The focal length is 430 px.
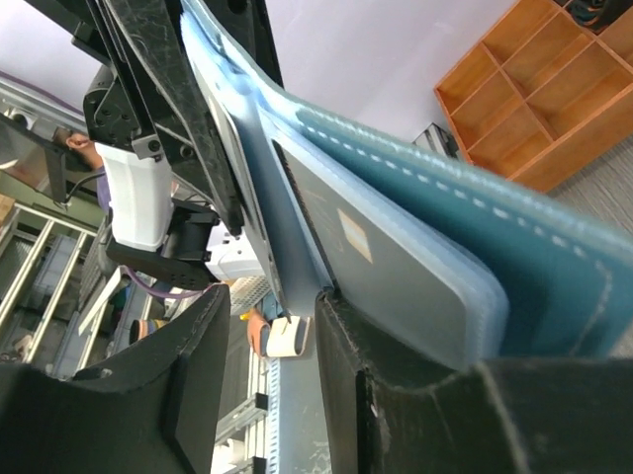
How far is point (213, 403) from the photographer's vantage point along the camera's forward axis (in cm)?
10.7

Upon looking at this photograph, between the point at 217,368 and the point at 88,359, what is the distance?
12.950 feet

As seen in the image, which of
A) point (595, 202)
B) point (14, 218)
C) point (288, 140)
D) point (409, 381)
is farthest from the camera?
point (14, 218)

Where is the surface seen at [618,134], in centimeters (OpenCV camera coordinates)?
(29.4, -10.0, 44.3)

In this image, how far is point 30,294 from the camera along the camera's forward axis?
11.557 ft

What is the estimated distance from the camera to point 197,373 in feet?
0.28

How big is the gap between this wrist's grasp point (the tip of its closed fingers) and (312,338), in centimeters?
64.4

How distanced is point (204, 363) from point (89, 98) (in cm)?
25.6

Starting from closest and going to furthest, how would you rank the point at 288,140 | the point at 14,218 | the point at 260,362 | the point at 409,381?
the point at 409,381, the point at 288,140, the point at 260,362, the point at 14,218

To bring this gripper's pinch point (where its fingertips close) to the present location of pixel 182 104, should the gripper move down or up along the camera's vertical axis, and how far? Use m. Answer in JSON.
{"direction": "up", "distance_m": 0.066}

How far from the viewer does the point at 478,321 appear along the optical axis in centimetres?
7.9

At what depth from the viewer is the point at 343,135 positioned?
0.264 ft

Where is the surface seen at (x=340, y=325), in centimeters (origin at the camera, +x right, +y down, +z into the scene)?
(0.6, 2.1, 10.3)

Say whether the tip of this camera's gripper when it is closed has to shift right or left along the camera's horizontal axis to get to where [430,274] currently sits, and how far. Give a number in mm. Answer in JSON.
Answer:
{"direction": "right", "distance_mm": 37}

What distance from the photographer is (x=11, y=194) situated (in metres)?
3.62

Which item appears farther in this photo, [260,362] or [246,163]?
[260,362]

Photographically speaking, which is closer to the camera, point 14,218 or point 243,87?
point 243,87

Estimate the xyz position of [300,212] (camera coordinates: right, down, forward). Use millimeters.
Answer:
(-5, -6, 114)

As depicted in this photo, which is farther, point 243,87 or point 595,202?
point 595,202

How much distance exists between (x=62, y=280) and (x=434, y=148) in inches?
150.32

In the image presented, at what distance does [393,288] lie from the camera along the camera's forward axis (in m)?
0.10

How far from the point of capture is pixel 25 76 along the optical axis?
2.001ft

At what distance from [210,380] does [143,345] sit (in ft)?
0.07

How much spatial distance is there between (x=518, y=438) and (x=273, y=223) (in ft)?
0.32

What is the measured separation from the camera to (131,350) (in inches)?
3.39

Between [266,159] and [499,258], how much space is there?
0.06 m

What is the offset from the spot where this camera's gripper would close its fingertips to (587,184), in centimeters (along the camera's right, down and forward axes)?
(29.2, -7.4, 31.3)
